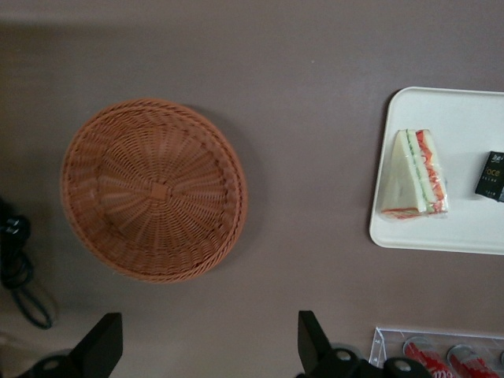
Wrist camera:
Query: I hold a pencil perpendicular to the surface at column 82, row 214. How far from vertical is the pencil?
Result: 57°
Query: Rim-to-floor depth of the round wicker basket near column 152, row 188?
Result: 4.9 cm
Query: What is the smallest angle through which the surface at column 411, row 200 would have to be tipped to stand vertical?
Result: 3°
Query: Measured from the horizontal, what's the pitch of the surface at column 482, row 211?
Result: 0°
